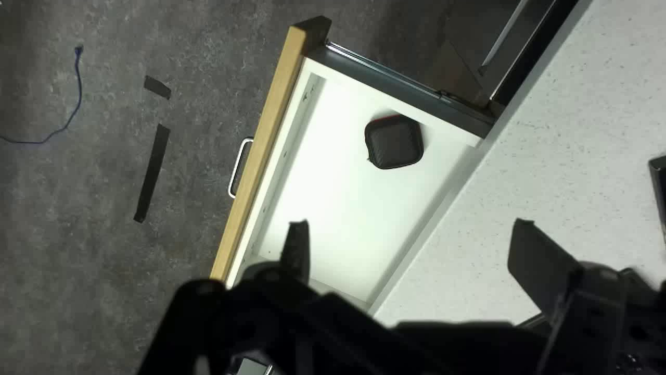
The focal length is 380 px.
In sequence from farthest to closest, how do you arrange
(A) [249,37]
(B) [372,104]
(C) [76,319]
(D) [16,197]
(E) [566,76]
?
1. (C) [76,319]
2. (D) [16,197]
3. (A) [249,37]
4. (B) [372,104]
5. (E) [566,76]

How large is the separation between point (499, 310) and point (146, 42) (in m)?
1.338

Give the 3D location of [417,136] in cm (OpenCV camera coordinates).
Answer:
(11.0, -7.0, 51.2)

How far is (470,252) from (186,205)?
4.547ft

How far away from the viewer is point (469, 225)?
405mm

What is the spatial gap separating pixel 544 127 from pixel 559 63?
0.184 ft

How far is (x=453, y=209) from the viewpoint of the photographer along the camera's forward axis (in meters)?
0.401

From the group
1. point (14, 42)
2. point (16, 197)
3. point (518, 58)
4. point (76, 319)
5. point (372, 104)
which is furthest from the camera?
point (76, 319)

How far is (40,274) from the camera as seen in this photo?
194.1 centimetres

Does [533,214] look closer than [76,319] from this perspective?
Yes

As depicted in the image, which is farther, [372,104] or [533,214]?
[372,104]

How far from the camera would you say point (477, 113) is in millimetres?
474

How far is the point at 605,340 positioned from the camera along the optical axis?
82mm

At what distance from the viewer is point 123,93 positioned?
54.73 inches

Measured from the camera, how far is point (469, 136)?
42.5 centimetres

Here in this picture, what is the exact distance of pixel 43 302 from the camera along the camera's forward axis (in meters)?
2.036

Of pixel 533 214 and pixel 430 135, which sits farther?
pixel 430 135

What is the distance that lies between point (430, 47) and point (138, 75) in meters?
0.999

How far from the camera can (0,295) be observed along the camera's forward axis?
81.98 inches

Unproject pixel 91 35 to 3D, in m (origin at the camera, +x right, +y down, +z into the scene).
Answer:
(-0.831, -0.524, 1.307)

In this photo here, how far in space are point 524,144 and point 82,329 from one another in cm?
244.4

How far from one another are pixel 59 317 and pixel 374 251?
2.190 m

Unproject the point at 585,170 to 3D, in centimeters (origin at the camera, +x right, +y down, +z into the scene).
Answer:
(23.3, -1.7, 35.6)
